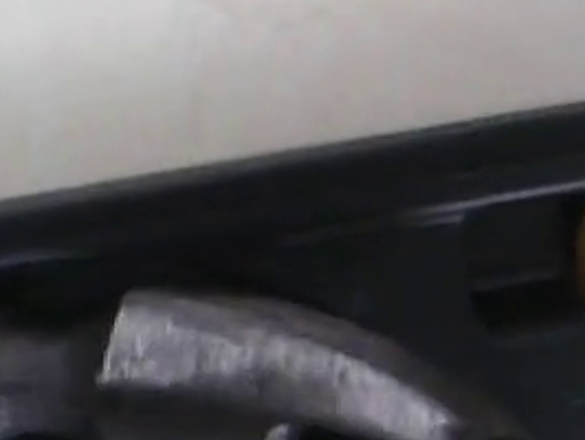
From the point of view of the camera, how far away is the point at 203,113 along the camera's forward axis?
17.2 centimetres

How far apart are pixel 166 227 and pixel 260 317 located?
0.063 ft

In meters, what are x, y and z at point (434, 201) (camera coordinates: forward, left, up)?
(0.153, -0.019, 0.003)

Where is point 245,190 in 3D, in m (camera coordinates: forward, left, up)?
(0.149, 0.006, 0.004)

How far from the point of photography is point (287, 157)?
0.157 m

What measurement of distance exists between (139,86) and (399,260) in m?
0.049

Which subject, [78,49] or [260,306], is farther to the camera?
[78,49]

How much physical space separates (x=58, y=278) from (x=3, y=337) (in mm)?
12

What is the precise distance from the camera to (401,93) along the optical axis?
7.00 inches

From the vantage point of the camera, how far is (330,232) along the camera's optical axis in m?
0.152

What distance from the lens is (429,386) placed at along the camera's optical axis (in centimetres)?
13.9

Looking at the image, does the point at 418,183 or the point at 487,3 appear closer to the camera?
the point at 418,183

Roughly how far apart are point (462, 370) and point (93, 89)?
0.070 m

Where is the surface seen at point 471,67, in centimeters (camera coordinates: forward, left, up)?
(18.0, -2.8, 2.5)

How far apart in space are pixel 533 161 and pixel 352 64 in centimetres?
3.5

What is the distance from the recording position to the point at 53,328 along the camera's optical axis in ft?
0.469

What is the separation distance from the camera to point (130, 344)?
5.31 inches

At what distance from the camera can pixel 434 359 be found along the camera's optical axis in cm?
15.8

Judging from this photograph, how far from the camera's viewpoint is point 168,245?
0.148 meters

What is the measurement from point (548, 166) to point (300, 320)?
0.140ft
